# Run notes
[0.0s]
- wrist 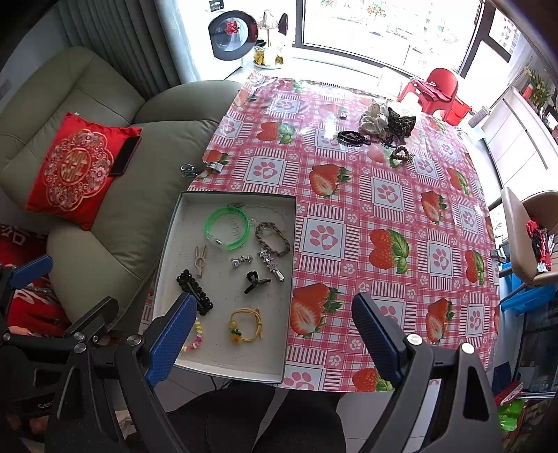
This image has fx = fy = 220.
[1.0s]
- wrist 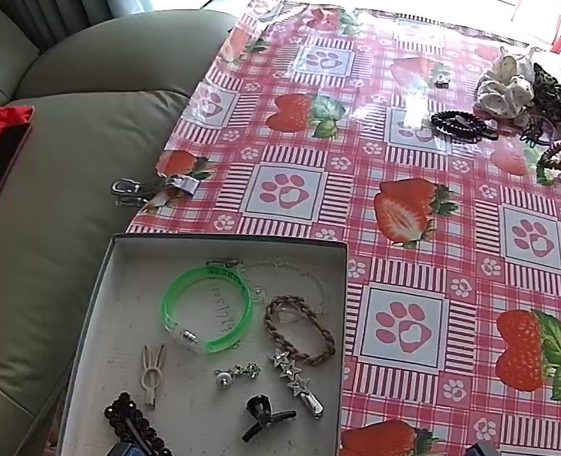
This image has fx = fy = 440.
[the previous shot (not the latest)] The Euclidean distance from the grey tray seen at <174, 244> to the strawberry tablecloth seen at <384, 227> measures 37.7 cm.
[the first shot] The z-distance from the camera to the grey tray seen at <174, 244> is 34.6 cm.
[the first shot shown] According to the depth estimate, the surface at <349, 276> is 32.9 cm from the camera.
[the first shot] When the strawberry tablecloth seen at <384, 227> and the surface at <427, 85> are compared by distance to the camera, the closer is the strawberry tablecloth seen at <384, 227>.
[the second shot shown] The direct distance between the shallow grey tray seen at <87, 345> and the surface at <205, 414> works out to 11.4 cm.
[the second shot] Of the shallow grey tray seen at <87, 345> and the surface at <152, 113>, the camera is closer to the shallow grey tray seen at <87, 345>.
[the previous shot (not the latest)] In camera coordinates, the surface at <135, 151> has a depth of 57.0 cm.
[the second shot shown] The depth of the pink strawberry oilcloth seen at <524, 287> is 35.5 cm.
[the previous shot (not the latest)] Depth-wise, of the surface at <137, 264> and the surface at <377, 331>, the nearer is the surface at <377, 331>.
